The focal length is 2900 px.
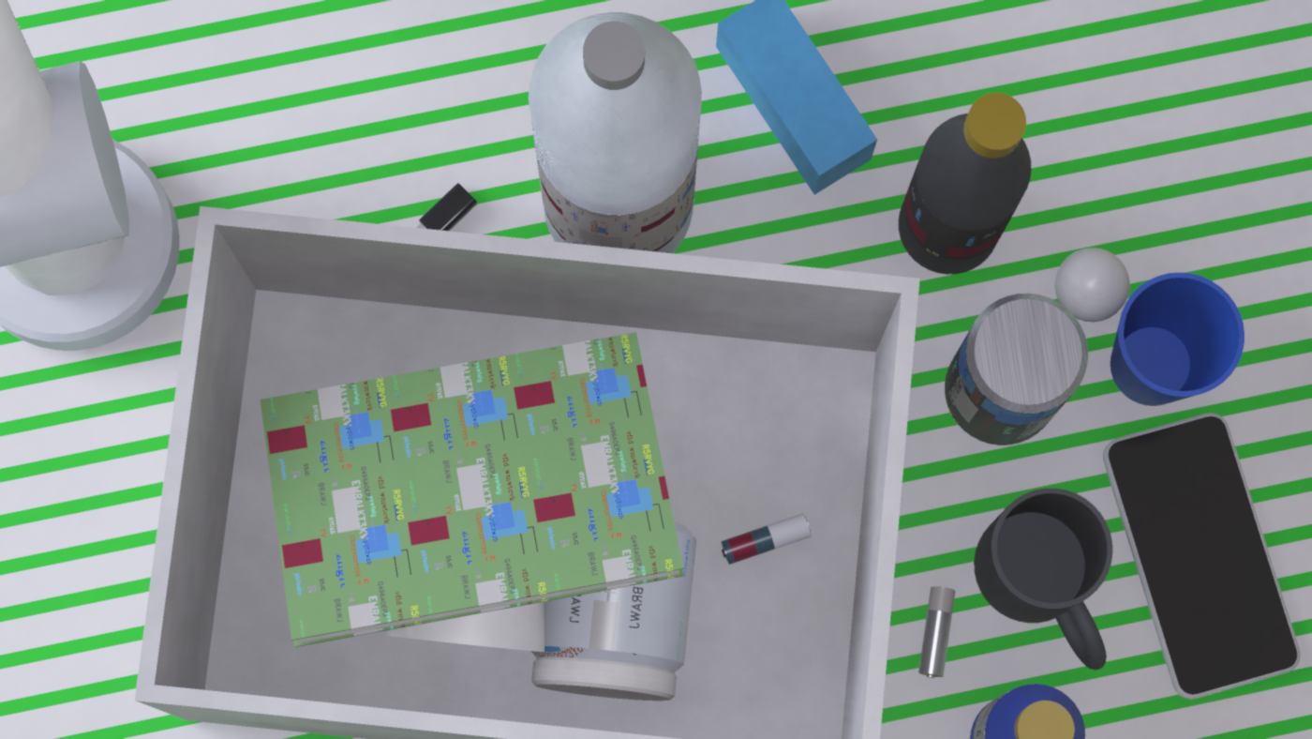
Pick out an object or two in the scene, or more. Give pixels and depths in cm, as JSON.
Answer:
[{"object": "can", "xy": [1016, 369], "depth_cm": 156.2}, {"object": "cup", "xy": [1176, 339], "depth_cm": 168.5}]

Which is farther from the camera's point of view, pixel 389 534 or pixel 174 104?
pixel 174 104

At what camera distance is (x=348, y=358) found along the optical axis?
1682 millimetres

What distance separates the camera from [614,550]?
4.938ft

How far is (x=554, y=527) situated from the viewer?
151.2 centimetres

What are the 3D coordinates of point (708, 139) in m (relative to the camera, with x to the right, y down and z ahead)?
(0.031, -0.136, 1.709)

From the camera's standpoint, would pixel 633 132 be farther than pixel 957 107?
No

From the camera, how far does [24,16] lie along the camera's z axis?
1.72 m

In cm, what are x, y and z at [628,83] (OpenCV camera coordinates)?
(-1.3, -13.8, 140.5)

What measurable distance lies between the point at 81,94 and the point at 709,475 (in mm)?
426

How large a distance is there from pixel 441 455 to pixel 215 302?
0.485 ft

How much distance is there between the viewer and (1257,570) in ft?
5.44

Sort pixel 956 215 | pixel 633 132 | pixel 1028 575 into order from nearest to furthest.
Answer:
pixel 633 132, pixel 956 215, pixel 1028 575

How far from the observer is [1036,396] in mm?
1559

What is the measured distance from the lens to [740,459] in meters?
1.67

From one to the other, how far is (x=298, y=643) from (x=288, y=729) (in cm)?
14.0

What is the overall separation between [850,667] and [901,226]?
259 millimetres

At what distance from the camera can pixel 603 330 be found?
1.69 metres
